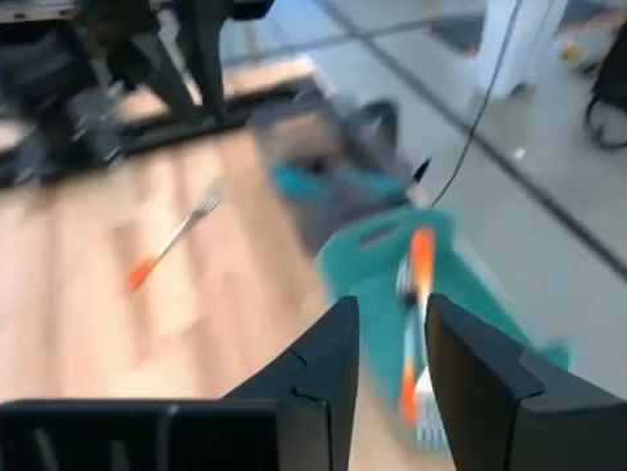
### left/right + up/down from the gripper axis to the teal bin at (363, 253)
0.1 inches left / 4.2 inches down.

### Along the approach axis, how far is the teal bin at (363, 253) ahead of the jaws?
11.5 inches forward.

